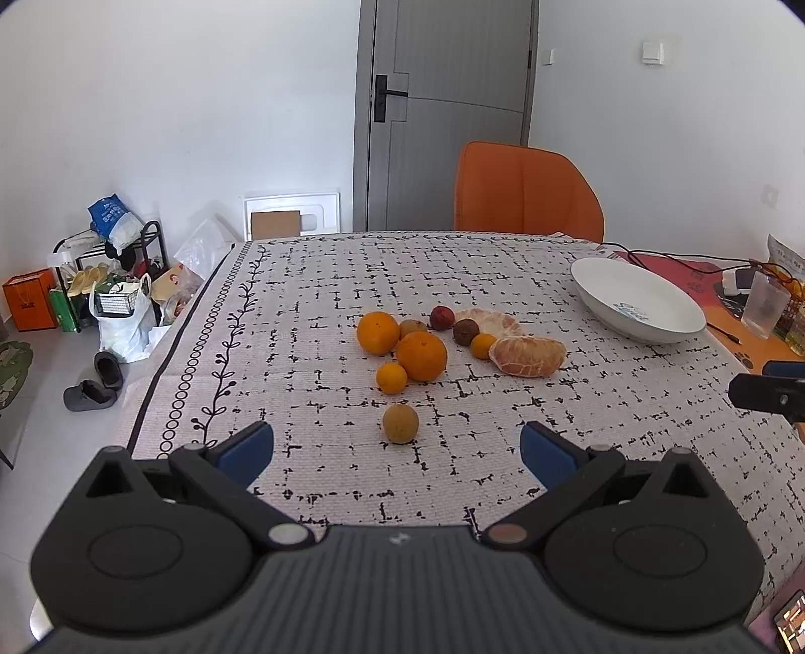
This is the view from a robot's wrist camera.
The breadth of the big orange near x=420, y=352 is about 3.7 cm.
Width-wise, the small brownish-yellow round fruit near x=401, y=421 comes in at 2.5 cm.
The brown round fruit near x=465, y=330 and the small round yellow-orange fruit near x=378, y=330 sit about 8.6 cm from each other.
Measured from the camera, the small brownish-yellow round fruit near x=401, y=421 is 25.5 cm away.
